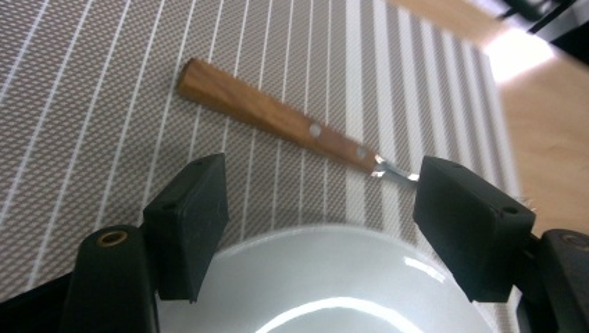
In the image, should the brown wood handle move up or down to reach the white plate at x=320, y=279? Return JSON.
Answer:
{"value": "down"}
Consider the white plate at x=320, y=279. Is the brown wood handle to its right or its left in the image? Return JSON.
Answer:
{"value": "left"}
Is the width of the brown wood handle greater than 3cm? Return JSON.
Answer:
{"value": false}
